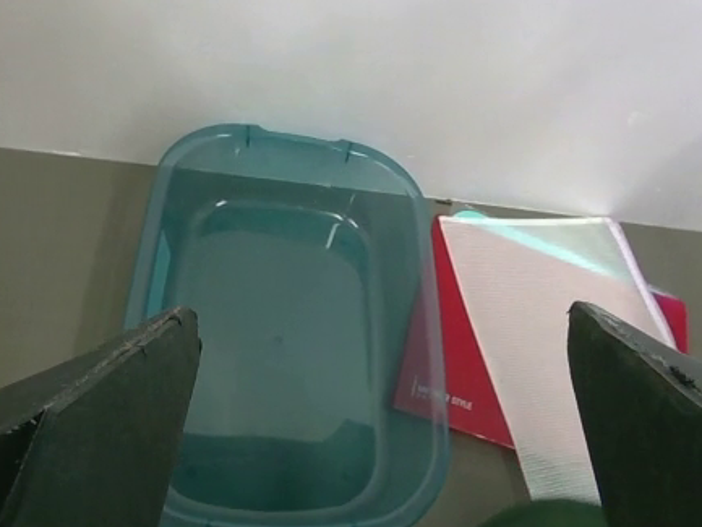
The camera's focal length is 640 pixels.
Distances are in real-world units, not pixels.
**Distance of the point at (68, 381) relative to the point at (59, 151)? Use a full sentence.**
The distance from the point at (59, 151) to the point at (68, 381) is 60.6 centimeters.

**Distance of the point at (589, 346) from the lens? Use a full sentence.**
Along the camera's viewing axis, the point at (589, 346) is 13.1 centimeters out.

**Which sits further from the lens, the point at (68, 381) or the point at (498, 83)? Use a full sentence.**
Between the point at (498, 83) and the point at (68, 381), the object deeper in the scene is the point at (498, 83).

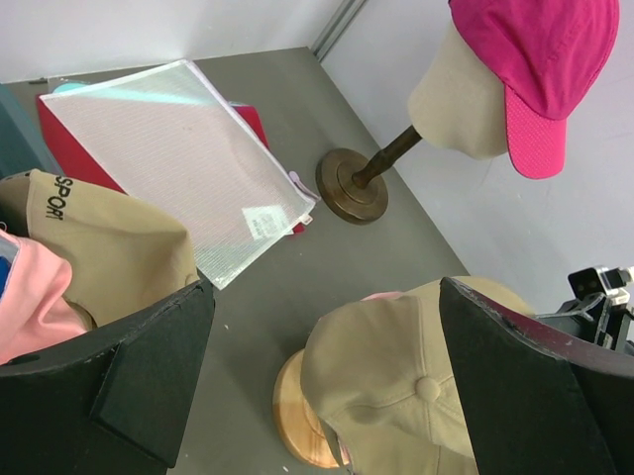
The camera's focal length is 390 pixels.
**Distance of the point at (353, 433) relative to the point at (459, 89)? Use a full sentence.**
The distance from the point at (459, 89) to the point at (353, 433) is 40.9 centimeters.

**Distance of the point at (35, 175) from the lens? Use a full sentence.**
Along the camera's viewing axis, the point at (35, 175) is 27.6 centimeters out.

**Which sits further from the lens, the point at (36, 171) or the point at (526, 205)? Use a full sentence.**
Between the point at (526, 205) and the point at (36, 171), the object deeper in the scene is the point at (526, 205).

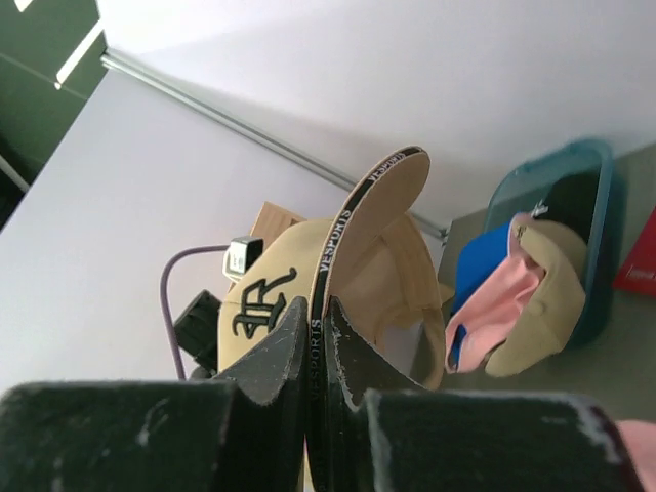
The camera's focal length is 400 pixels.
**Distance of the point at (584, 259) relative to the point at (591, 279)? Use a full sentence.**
The distance from the point at (591, 279) to the point at (584, 259) is 3.2 centimeters.

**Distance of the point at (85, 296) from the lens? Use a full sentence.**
Along the camera's viewing axis, the point at (85, 296) is 81.1 centimeters out.

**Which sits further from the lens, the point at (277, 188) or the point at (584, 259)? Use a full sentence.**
Between the point at (584, 259) and the point at (277, 188), the object deeper in the scene is the point at (277, 188).

